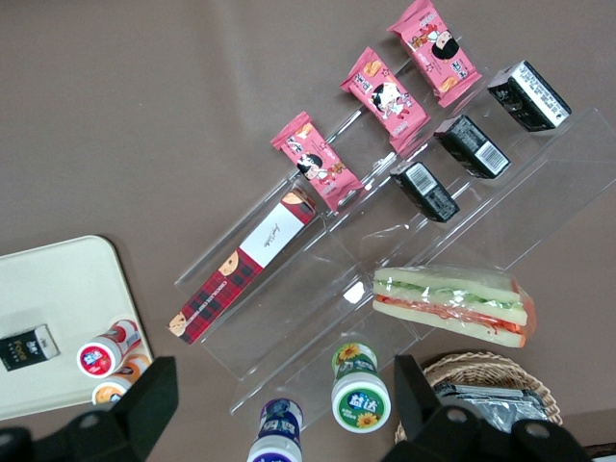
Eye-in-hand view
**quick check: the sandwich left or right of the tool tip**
right

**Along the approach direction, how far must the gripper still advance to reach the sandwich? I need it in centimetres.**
16 cm

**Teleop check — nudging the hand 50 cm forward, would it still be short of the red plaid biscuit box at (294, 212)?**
no

